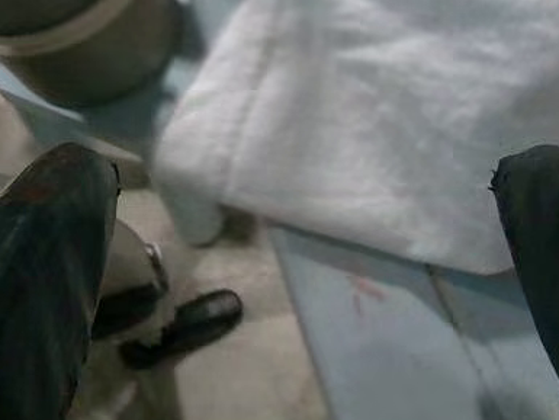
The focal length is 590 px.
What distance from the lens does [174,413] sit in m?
0.863

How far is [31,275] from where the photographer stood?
67 millimetres

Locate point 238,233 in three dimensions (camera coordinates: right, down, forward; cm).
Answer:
(-6.4, 3.5, 93.2)

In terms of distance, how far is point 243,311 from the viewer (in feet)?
2.928

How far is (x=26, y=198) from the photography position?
75mm

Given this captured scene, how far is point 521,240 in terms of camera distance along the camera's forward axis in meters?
0.092

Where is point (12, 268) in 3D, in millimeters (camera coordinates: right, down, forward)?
(-29, 6, 65)

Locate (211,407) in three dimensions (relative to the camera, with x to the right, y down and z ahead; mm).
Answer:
(-97, 276, 860)

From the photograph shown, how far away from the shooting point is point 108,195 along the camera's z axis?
0.311 ft

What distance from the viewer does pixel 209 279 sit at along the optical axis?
913mm

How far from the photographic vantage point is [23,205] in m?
0.073

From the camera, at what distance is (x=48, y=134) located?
899mm
